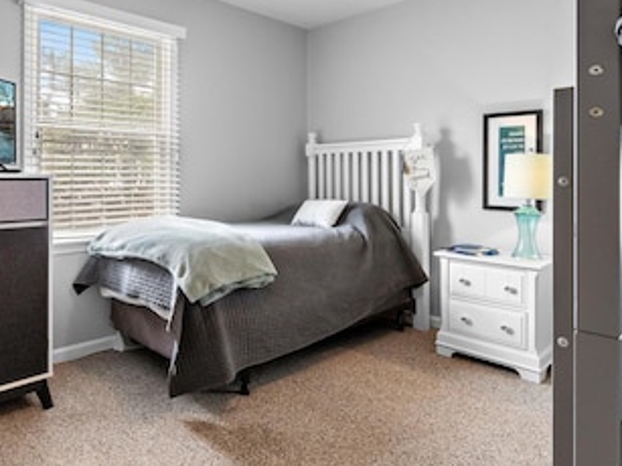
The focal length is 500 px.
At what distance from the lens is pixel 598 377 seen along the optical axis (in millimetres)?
819

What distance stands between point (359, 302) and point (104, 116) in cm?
199

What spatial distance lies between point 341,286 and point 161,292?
44.3 inches

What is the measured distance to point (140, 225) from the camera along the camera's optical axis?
279 centimetres

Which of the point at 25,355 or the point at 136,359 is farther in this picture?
the point at 136,359

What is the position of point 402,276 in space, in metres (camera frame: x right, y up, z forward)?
(0.57, -0.27, 3.59)

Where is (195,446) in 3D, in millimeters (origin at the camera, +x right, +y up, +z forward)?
(-498, -868, 2111)

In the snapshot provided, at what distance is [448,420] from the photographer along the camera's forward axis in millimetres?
2523

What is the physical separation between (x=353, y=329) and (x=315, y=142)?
5.25ft

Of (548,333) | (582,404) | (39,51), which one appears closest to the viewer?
(582,404)

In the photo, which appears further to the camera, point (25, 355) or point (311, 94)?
point (311, 94)

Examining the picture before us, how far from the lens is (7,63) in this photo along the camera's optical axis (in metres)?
2.41

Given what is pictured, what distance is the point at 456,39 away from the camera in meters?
3.61

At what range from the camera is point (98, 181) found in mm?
2987

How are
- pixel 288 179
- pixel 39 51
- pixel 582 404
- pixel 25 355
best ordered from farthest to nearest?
1. pixel 288 179
2. pixel 39 51
3. pixel 25 355
4. pixel 582 404

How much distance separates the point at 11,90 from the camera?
7.14ft

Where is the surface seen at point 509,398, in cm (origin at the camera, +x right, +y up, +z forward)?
(94, -80, 282)

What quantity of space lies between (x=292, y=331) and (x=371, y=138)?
6.41 ft

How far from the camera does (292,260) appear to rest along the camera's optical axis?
2.78 metres

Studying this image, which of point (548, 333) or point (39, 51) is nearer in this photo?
point (39, 51)

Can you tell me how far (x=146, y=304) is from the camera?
2523 mm

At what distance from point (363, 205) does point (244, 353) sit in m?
1.53

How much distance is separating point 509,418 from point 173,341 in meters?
1.60
